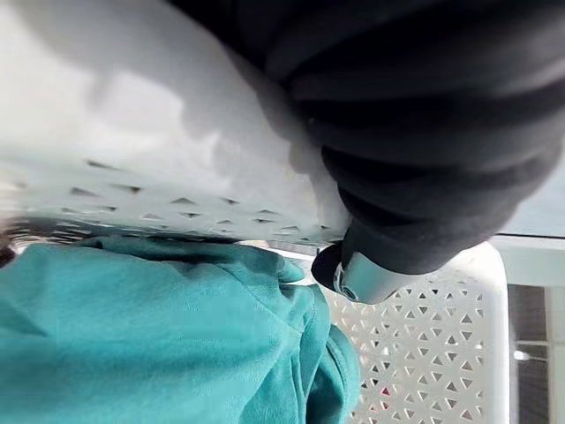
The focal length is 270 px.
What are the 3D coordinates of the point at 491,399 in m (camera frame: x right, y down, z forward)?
(0.126, 0.110, 0.164)

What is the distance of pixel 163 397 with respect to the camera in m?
0.08

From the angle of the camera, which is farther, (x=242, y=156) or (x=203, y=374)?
(x=203, y=374)

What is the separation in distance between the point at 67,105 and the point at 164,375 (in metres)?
0.08

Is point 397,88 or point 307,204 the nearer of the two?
point 397,88

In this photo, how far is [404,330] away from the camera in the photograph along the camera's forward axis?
0.687 ft

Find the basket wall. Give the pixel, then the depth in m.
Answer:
(131,177), 0.055 m

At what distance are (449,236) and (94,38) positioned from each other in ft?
0.26

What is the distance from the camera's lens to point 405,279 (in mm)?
90

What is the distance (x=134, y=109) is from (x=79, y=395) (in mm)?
77

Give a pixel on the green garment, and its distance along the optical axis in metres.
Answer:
(151,336), 0.085 metres

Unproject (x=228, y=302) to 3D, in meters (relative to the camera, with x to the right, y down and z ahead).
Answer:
(-0.022, 0.030, 0.098)

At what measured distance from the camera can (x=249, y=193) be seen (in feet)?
0.21

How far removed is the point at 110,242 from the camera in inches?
3.77

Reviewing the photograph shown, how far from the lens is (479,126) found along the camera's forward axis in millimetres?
45

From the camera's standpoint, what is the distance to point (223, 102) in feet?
0.17

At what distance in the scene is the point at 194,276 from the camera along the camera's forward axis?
9.4 cm

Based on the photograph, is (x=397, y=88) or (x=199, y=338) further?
(x=199, y=338)

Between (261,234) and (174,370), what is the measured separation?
0.05 m
